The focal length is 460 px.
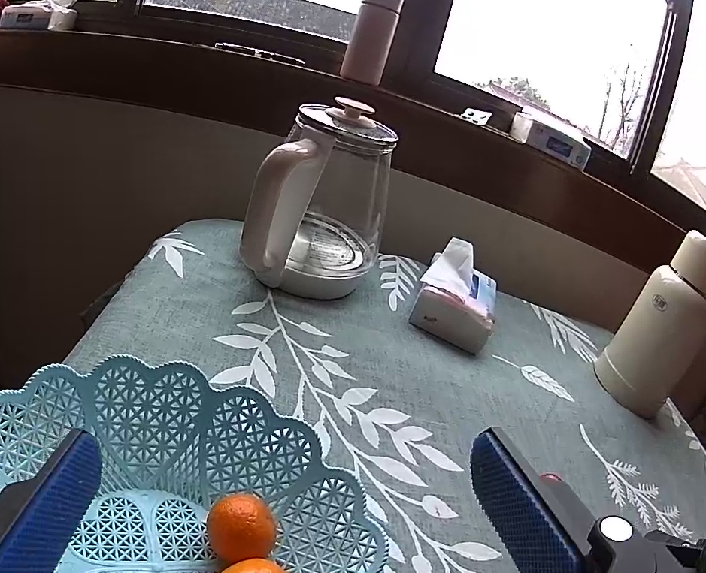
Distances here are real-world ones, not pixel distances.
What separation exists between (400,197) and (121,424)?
0.58 meters

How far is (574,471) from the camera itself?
1.256 ft

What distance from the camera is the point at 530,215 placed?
0.75 m

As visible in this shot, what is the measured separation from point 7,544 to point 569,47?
40.51 inches

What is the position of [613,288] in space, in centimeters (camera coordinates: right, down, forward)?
(51.9, -0.1, 81.2)

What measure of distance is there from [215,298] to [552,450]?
1.169ft

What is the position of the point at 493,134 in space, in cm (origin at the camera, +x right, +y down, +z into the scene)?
(23.1, -24.3, 69.4)

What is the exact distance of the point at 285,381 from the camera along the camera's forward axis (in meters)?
0.36

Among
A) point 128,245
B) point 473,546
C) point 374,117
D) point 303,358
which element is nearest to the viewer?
point 473,546

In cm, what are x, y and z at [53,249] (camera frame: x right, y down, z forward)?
(-55.9, -7.6, 73.7)

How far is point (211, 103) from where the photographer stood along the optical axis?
25.78 inches

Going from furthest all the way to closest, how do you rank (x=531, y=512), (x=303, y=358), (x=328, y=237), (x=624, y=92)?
1. (x=624, y=92)
2. (x=328, y=237)
3. (x=303, y=358)
4. (x=531, y=512)

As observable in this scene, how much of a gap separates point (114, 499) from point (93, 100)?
67.2cm

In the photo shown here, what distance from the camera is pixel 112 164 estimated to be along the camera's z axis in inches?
26.87

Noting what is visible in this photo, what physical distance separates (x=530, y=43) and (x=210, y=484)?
2.983ft

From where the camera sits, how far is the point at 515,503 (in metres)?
0.09

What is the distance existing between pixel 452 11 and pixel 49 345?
3.481 ft

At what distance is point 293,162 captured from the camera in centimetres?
39.7

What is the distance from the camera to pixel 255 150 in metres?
0.69

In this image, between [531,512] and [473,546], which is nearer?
[531,512]

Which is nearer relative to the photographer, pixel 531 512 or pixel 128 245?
pixel 531 512

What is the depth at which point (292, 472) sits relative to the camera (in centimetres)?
25.6
